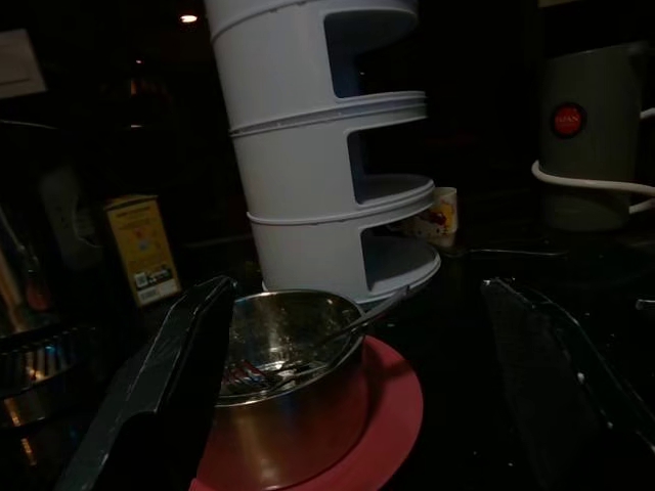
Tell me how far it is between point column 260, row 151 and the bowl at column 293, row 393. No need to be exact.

around 29cm

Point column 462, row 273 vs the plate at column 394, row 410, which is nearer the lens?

the plate at column 394, row 410

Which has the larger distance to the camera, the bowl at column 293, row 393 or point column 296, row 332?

point column 296, row 332

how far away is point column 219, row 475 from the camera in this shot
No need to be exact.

around 24cm

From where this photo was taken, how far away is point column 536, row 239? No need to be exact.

around 60cm

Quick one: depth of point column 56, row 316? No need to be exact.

around 46cm

